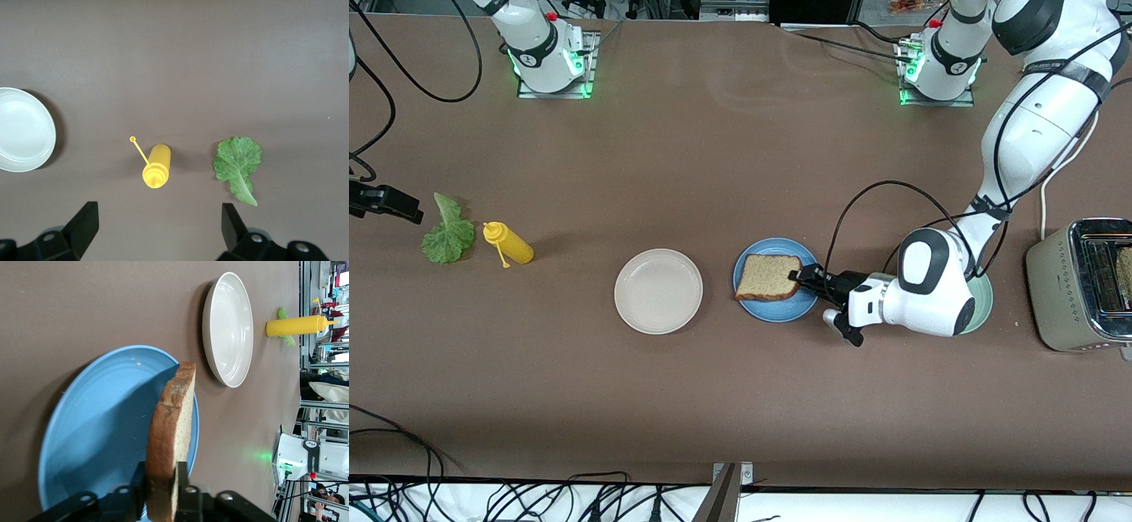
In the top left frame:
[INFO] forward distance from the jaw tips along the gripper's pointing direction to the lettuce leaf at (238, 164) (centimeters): 32.5
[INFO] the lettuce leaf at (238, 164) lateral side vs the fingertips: right
